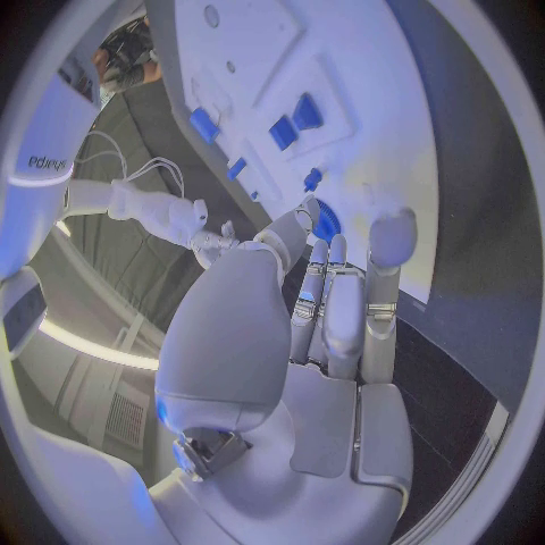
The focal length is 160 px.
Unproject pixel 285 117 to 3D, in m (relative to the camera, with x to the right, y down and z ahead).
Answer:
(0.010, -0.120, 0.118)

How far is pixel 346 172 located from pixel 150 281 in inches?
58.92

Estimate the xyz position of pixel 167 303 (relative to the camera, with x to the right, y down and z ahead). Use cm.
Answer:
(-92.0, 20.1, 112.8)

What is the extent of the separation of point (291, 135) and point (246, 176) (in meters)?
0.203

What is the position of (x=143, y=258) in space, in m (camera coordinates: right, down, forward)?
(-1.158, -0.114, 1.070)

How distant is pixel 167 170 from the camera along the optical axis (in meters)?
1.000

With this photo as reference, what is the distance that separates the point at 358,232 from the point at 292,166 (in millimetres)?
107

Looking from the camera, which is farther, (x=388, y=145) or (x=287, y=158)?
(x=287, y=158)

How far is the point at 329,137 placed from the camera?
0.104 metres

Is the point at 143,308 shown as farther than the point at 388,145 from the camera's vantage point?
Yes

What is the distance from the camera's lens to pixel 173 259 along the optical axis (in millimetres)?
1102

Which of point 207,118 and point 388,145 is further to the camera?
point 207,118

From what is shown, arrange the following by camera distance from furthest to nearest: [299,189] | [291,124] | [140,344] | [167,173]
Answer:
[140,344], [167,173], [299,189], [291,124]

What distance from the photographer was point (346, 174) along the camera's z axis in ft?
0.412

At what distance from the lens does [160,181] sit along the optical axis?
1098mm

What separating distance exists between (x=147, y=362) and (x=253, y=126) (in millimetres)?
1844

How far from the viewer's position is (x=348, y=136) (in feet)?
0.302

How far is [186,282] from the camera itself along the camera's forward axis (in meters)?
1.137

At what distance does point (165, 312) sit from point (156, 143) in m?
1.126

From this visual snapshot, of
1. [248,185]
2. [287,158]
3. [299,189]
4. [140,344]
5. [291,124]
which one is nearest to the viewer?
[291,124]

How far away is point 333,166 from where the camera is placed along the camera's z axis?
0.132m

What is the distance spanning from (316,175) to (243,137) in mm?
158

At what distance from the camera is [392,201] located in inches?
4.07
